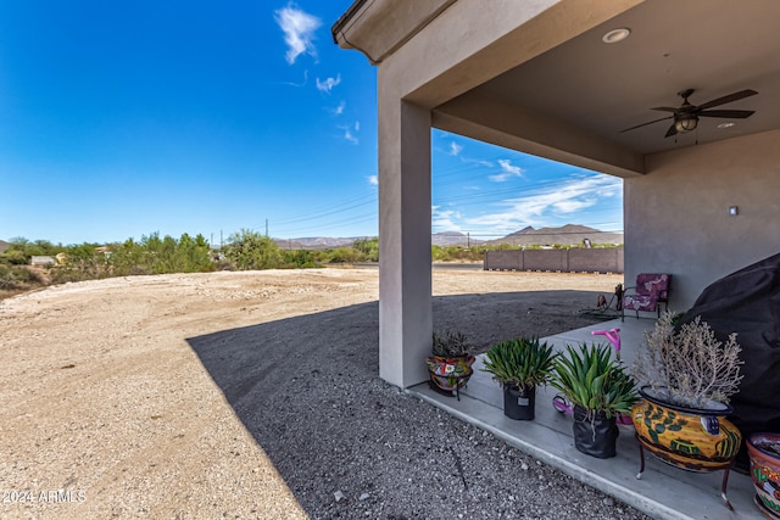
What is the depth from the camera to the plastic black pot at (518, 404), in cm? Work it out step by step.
Opposite edges: (513, 384), (513, 419)
Real size parallel to the image plane ≈ 22.0 cm
Size in the image = 419 − 384 = 35 px
Focal length ≈ 320 px
Depth = focal length × real size ÷ size in the image = 320 × 22.0 ÷ 35 = 201.1 cm
